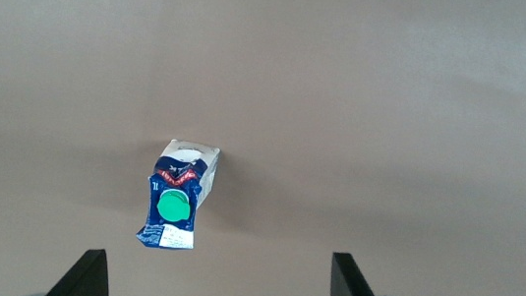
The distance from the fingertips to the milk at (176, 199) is 9.5 inches.
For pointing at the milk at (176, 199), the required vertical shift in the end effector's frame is down.
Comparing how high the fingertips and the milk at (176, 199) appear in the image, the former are lower.
